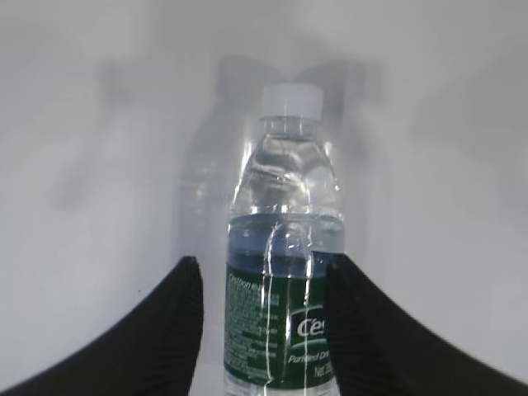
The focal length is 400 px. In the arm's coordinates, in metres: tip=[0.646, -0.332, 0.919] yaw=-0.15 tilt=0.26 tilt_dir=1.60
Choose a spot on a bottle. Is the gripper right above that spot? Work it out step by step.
Bottle: at (286, 230)
Going straight down, the gripper lands at: (266, 208)
Error right in the picture ≈ 0.010 m
Error up in the picture ≈ -0.010 m
Picture right, in the arm's axes = (cos(yaw), sin(yaw)) = (cos(-0.15), sin(-0.15)) = (0.989, -0.149)
Picture up, in the arm's axes = (-sin(yaw), cos(yaw)) = (0.149, 0.989)
Move = error right * picture right + error up * picture up = 0.010 * (0.989, -0.149) + (-0.010) * (0.149, 0.989) = (0.008, -0.011) m
Goal = tip + move = (0.646, -0.332) + (0.008, -0.011) = (0.654, -0.343) m
Distance to move = sqrt(0.008^2 + (-0.011)^2) = 0.014 m
Lined up (within 0.02 m)? 0.014 < 0.02, so yes
